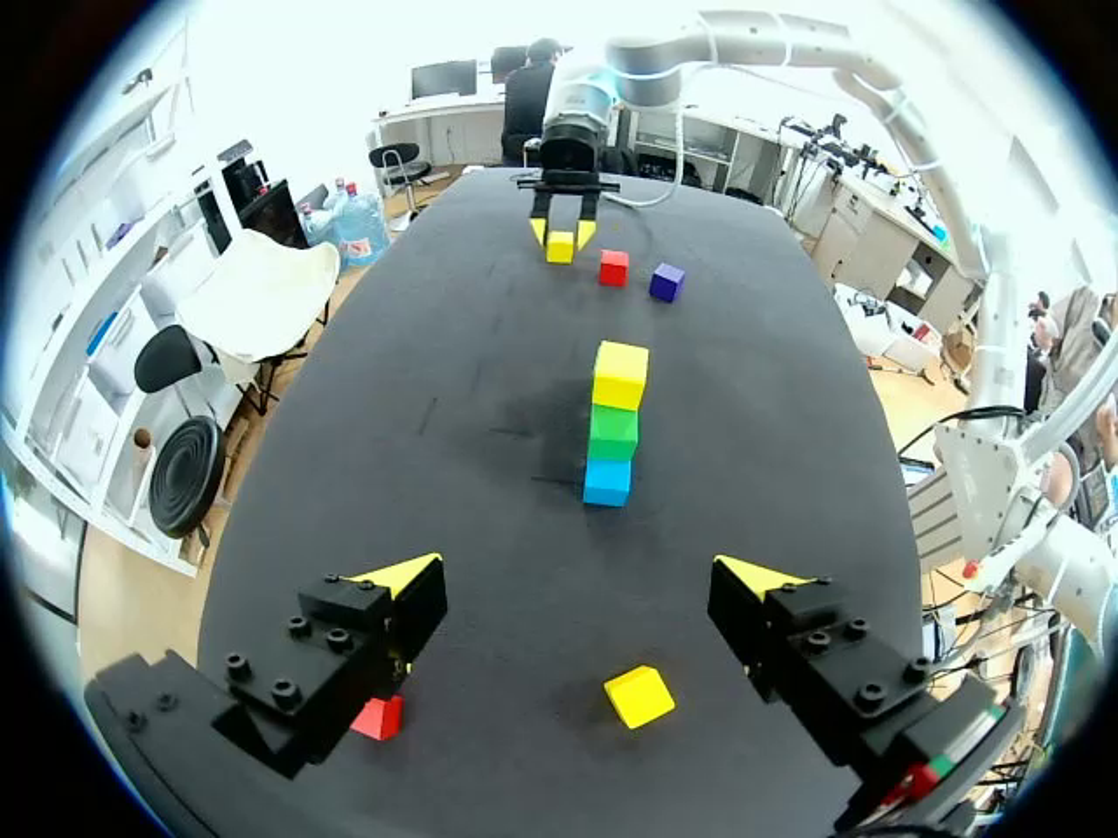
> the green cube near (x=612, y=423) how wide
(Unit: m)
0.030 m.
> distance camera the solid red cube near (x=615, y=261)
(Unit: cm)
38.6 cm.
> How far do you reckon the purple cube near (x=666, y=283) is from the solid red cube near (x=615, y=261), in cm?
6.3 cm.
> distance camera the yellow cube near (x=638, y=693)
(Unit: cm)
17.2 cm.
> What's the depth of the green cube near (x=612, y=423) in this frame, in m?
0.235 m.
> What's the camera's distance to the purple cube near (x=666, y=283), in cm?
38.0 cm.
